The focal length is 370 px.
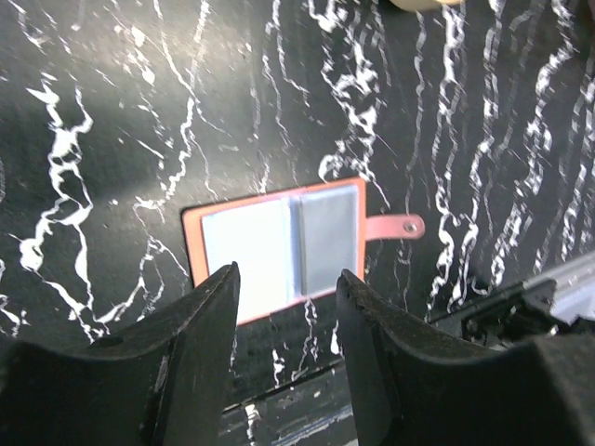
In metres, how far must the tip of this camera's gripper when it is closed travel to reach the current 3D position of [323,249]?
0.166

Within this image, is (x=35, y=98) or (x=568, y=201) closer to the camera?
(x=35, y=98)

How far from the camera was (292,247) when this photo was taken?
0.299m

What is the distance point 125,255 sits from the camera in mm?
247

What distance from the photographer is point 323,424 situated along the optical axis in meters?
0.399

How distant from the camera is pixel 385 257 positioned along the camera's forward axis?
1.199ft

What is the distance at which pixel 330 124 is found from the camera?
0.290 m

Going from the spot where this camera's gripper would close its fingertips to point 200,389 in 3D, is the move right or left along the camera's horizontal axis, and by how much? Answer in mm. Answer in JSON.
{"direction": "left", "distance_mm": 21}

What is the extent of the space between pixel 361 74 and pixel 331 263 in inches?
6.23

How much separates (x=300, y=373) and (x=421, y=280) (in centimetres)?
16.6

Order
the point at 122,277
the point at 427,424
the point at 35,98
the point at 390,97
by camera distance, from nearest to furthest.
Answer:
the point at 427,424
the point at 35,98
the point at 122,277
the point at 390,97

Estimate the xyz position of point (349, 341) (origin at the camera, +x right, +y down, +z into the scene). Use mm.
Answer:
(18, 37, 115)

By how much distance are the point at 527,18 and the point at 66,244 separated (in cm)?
45.4

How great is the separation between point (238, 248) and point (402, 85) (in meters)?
0.196

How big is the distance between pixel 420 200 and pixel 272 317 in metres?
0.185

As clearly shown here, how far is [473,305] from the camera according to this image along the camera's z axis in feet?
1.542

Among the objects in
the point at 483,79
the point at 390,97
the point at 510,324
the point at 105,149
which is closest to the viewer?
the point at 105,149

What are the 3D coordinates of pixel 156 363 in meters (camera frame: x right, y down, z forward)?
(-0.023, 0.024, 0.062)

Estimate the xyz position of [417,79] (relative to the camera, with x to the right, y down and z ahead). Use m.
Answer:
(0.111, -0.128, 0.318)

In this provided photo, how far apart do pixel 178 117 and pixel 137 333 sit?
0.187 m

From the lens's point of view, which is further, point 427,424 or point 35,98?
point 35,98

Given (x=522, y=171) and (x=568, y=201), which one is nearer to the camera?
(x=522, y=171)

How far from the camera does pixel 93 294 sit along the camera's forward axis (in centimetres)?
24.5

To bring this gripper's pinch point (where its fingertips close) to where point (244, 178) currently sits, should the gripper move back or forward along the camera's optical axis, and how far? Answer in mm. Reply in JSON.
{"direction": "forward", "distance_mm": 121}

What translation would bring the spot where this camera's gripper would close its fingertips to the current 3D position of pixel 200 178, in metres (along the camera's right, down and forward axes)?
(-0.061, -0.052, 0.106)

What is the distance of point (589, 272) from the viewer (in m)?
0.610

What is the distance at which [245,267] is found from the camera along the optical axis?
11.18 inches
